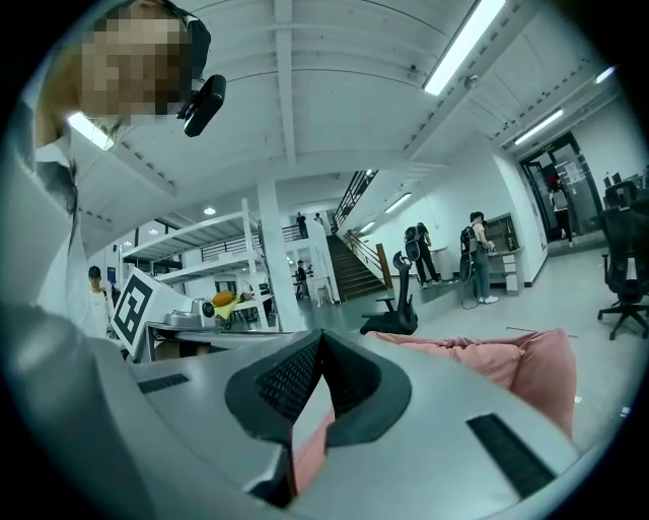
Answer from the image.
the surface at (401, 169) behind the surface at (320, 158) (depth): 36 centimetres
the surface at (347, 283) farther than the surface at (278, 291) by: 231 centimetres
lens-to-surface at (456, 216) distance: 264 centimetres
